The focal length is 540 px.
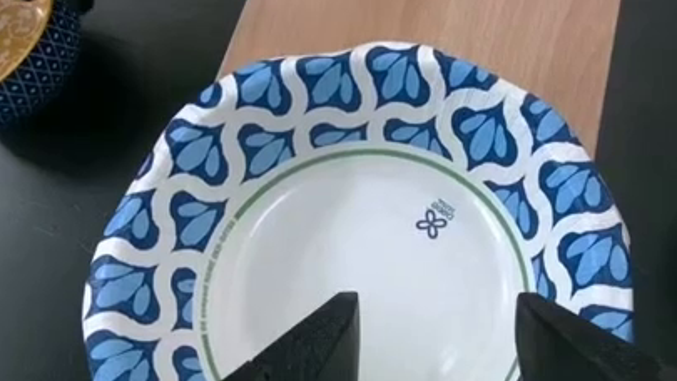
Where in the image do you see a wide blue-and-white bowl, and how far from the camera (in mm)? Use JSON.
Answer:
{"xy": [370, 268], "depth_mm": 219}

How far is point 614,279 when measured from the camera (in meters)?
0.16

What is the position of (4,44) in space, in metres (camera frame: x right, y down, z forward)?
(-0.219, -0.096, 0.383)

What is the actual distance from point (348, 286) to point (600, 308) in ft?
0.32

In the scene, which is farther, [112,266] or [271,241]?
[271,241]

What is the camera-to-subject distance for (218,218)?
0.734 feet

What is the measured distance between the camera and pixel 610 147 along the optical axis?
0.28 metres

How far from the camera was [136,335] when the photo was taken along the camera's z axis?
7.32 inches

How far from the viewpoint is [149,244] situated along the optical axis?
0.660 feet

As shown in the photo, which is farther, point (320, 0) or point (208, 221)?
point (320, 0)

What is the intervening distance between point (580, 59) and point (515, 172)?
3.95 inches

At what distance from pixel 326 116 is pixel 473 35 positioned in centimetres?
10.2

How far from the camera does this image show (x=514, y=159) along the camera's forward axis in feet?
0.64

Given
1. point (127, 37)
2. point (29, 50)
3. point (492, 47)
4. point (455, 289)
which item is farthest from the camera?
point (127, 37)

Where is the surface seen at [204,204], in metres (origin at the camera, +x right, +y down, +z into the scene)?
(-0.052, 0.006, 0.218)

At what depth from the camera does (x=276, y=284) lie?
0.729 ft

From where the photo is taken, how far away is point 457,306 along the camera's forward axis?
0.21 metres

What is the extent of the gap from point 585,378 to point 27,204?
34.9 cm
